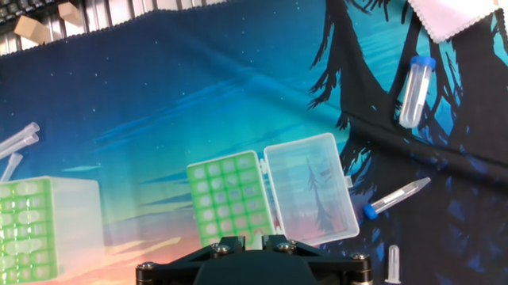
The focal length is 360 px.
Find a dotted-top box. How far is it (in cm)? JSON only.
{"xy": [228, 193], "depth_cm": 42.1}
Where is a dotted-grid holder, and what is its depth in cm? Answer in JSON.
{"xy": [27, 234], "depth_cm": 43.2}
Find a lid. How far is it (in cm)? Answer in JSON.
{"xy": [307, 180], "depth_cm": 54.7}
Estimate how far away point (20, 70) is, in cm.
59.8
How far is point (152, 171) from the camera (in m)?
0.567
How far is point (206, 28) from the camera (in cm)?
58.1
